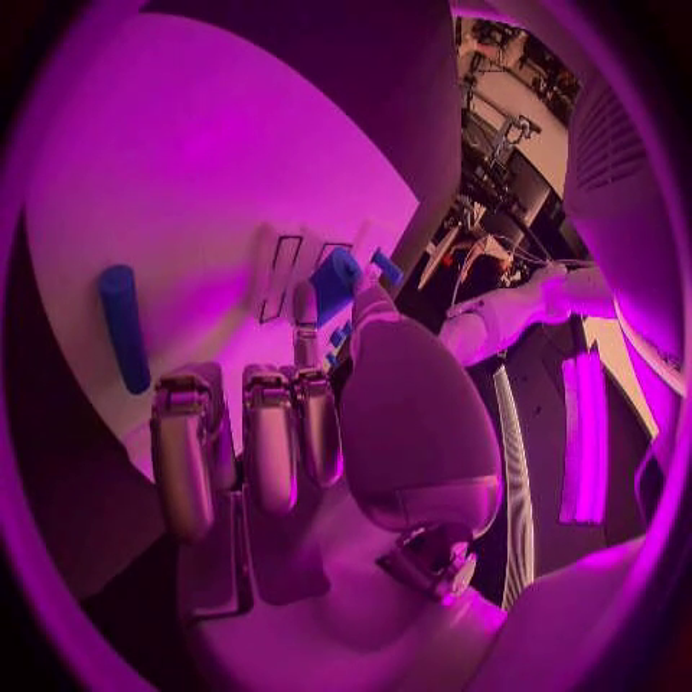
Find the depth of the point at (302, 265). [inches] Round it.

5 in

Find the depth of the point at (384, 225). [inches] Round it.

9 in

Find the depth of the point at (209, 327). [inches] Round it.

4 in

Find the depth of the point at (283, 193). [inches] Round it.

4 in

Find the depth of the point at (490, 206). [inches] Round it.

18 in

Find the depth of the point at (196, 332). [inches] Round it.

4 in

